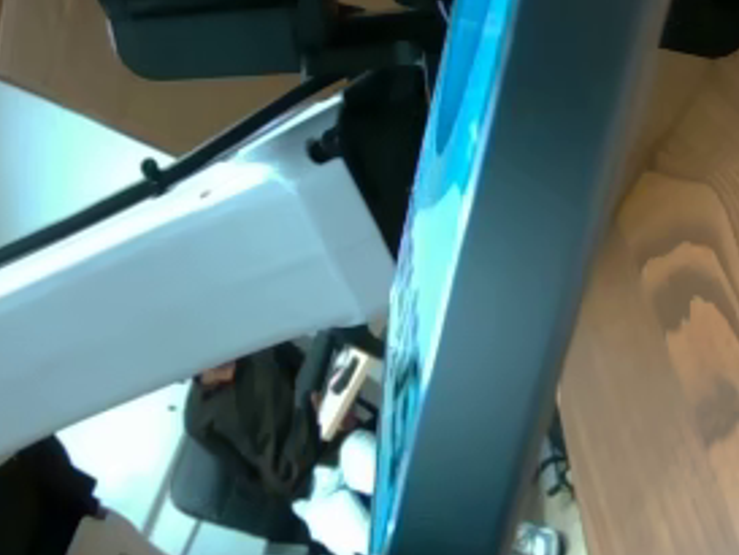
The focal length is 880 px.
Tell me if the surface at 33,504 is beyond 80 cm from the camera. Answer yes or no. no
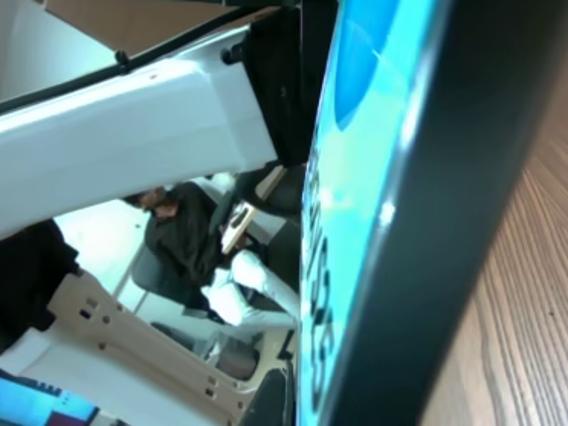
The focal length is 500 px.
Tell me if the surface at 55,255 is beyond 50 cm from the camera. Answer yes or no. no
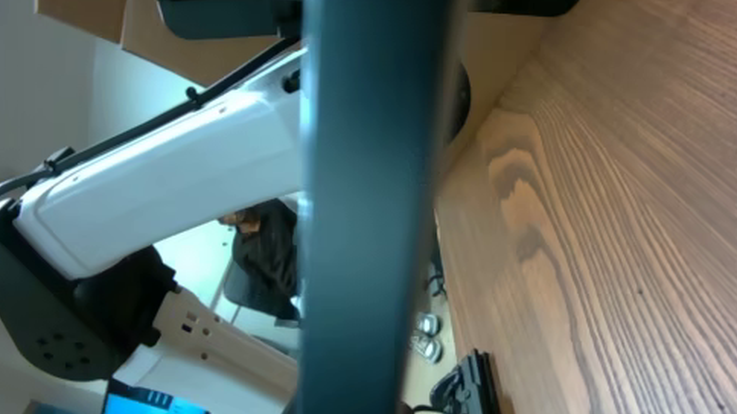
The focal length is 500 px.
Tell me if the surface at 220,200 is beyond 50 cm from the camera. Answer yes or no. no
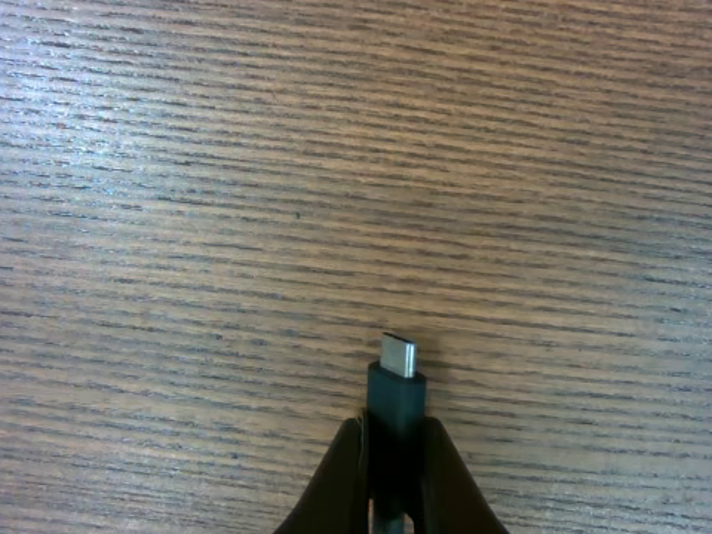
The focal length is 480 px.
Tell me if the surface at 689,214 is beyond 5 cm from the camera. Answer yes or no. yes
